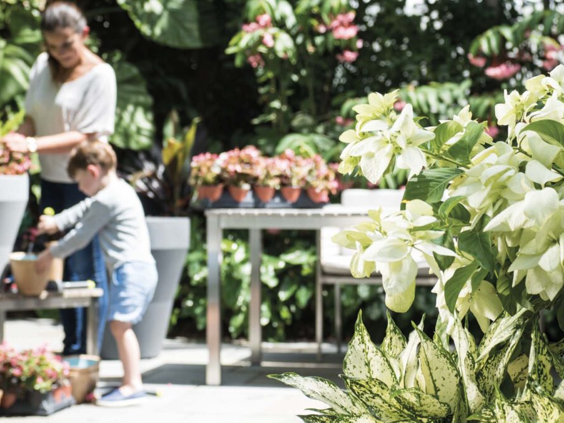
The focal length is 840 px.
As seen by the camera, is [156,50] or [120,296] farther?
[156,50]

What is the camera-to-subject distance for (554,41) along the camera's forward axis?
4922mm

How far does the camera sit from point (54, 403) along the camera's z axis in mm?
3172

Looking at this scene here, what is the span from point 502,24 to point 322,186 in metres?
2.30

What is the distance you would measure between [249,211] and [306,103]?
1.99 meters

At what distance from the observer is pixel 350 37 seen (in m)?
5.16

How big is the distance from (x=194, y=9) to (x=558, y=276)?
5.38 meters

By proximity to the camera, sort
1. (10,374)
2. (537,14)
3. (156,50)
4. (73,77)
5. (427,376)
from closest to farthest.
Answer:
(427,376), (10,374), (73,77), (537,14), (156,50)

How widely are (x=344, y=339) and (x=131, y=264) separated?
2.14 metres

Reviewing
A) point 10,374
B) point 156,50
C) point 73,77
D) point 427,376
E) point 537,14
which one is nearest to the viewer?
point 427,376

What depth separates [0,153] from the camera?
3240mm

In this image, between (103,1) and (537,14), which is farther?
(103,1)

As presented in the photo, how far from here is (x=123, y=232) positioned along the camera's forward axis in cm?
345

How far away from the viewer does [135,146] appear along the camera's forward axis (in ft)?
18.6

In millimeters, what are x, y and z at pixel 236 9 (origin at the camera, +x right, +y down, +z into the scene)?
(-317, -1408, 5868)

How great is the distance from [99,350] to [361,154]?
3.78 m

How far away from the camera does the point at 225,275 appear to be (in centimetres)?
509

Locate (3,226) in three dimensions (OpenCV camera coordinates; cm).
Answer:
(-108, 6, 327)

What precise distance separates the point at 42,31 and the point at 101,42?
2.80 metres

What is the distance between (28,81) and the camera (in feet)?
18.8

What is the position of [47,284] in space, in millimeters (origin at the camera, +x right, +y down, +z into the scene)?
(-947, 296, 3413)

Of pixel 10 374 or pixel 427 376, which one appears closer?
pixel 427 376

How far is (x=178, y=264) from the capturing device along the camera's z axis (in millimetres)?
4290
